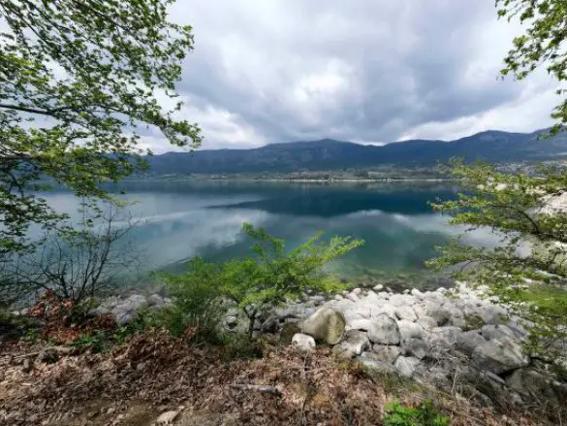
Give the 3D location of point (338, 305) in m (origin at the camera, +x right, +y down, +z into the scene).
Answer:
(3.52, 5.78, 15.33)

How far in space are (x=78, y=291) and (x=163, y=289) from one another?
33.0 ft

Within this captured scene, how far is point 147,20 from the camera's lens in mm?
6444

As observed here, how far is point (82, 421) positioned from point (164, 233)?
125ft

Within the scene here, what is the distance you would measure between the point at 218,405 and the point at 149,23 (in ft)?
28.6

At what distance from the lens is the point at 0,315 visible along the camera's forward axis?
706 centimetres

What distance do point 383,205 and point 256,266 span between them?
67800 mm

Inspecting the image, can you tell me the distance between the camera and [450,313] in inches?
508

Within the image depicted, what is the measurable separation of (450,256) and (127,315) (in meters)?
12.9

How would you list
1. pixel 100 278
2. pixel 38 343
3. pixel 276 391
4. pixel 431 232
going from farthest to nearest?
pixel 431 232, pixel 100 278, pixel 38 343, pixel 276 391

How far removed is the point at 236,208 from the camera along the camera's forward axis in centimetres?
7057

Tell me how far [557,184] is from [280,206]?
6927cm

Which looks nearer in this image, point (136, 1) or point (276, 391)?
point (276, 391)

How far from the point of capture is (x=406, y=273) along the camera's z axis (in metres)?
22.4

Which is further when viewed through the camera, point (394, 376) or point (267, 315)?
point (267, 315)

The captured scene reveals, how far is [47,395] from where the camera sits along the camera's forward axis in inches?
191

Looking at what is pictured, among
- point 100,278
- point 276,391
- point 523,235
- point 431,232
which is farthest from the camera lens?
point 431,232

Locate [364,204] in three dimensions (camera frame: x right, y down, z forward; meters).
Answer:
(24.77, -2.52, 73.29)

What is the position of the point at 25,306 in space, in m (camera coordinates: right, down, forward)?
(-9.65, 3.52, 9.93)

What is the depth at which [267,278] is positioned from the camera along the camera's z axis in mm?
8352

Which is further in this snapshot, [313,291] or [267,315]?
[313,291]

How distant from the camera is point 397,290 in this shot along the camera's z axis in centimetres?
1920

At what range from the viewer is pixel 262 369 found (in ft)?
18.8
